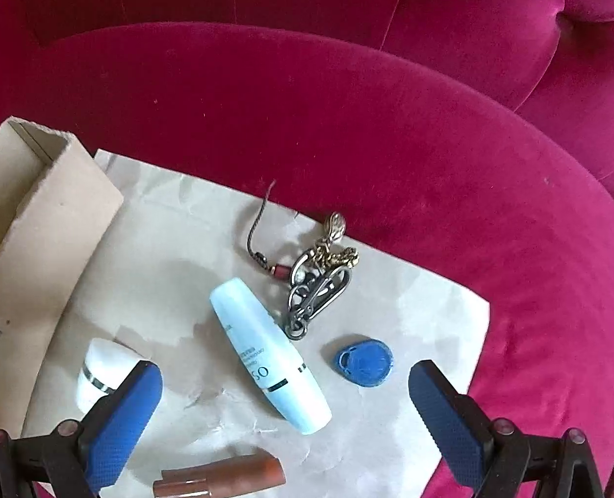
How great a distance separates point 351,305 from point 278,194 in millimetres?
79

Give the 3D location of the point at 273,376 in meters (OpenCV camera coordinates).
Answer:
(-0.015, 0.058, 0.128)

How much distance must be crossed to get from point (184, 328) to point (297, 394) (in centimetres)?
7.3

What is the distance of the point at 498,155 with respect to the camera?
8.24 inches

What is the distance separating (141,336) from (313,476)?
0.127m

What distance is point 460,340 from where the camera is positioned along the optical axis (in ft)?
0.521

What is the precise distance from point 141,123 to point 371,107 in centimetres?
17.9

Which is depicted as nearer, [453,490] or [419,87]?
[453,490]

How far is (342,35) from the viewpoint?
261mm

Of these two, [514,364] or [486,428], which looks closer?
[486,428]

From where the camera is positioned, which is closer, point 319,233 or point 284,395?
point 284,395

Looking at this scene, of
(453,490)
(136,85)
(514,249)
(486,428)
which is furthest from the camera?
(136,85)

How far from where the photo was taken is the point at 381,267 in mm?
170

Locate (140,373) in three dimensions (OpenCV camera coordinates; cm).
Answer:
(-5.8, 4.3, 8.7)

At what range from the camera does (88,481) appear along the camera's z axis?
0.134 ft

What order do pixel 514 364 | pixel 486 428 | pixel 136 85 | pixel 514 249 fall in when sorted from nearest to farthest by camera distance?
1. pixel 486 428
2. pixel 514 364
3. pixel 514 249
4. pixel 136 85

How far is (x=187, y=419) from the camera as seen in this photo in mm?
133

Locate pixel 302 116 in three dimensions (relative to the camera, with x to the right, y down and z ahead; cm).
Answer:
(-0.2, -9.6, 20.2)

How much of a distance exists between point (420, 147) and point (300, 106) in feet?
0.306

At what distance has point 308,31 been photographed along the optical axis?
266 mm

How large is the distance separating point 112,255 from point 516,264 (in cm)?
27.5

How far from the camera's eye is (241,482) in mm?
115

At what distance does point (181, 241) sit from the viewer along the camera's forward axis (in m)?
0.166
